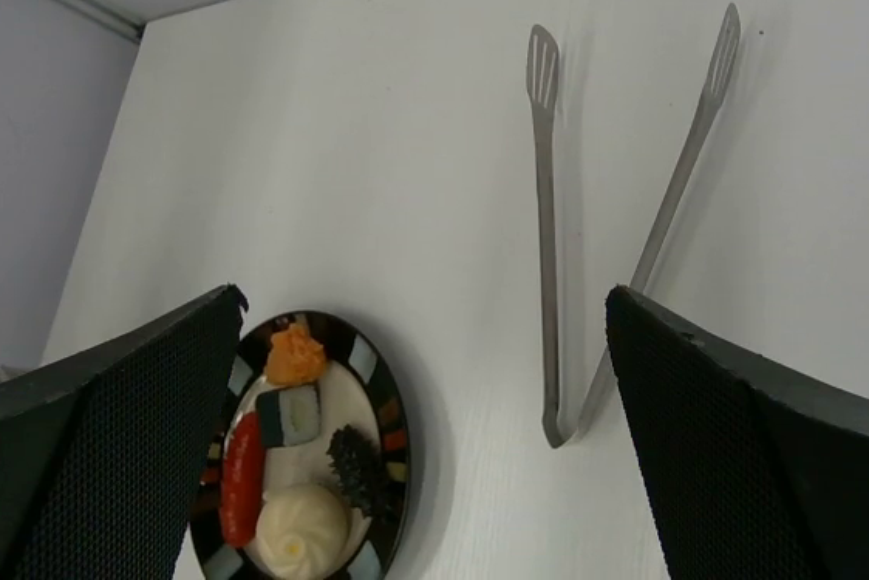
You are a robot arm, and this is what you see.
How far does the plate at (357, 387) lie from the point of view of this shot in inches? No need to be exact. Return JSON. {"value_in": 17}
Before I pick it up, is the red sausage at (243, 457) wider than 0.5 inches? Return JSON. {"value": true}
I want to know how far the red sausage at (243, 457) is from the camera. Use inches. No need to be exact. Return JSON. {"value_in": 18}
